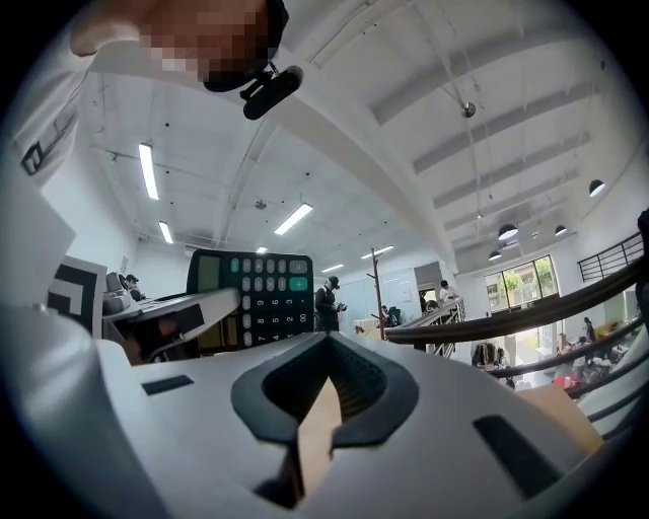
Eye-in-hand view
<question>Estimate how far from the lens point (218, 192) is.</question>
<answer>About 2.79 m</answer>
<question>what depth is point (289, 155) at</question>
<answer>About 2.39 m</answer>
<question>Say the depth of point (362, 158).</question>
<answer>About 1.02 m</answer>
